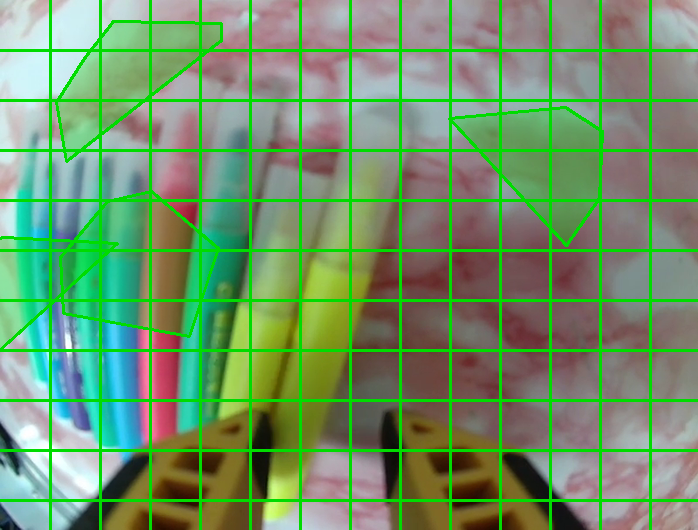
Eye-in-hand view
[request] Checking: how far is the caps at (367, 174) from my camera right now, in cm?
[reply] 8.7 centimetres
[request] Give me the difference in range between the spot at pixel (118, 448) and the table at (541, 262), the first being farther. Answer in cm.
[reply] 3.2 centimetres
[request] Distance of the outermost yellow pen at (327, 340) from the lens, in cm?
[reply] 8.7 centimetres
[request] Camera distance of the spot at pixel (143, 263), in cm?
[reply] 9.8 centimetres
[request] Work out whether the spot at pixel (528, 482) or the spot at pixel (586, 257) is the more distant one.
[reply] The spot at pixel (586, 257)
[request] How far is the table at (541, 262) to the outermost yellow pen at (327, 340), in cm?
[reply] 5.9 centimetres
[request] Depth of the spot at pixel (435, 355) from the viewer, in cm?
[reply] 9.3 centimetres
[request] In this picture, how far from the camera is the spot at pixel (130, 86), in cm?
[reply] 10.5 centimetres
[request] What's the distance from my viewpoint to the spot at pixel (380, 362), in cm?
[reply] 9.7 centimetres
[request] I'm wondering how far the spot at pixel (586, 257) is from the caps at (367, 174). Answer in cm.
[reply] 6.5 centimetres
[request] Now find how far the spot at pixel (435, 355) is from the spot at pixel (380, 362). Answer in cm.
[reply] 1.5 centimetres
